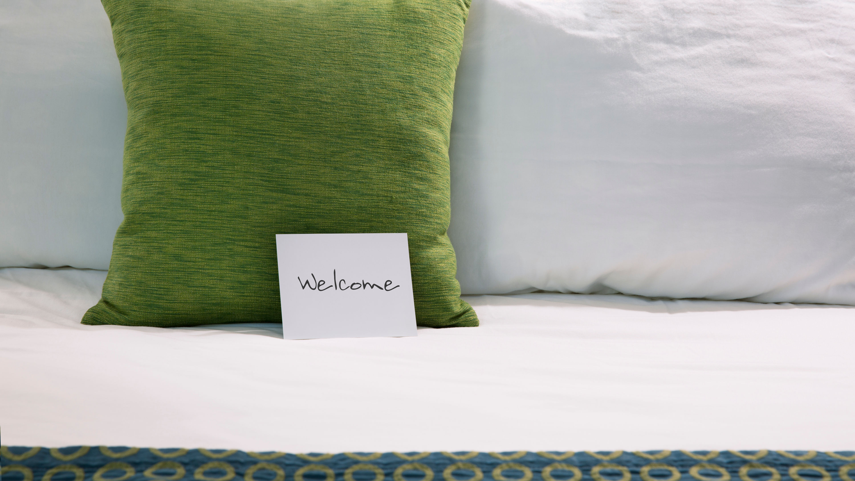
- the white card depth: 0.75 meters.
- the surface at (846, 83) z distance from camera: 0.87 meters.
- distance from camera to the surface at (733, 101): 0.85 meters.
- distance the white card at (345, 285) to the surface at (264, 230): 0.10 meters.
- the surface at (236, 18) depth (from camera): 0.76 meters.
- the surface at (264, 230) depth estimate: 0.73 meters.
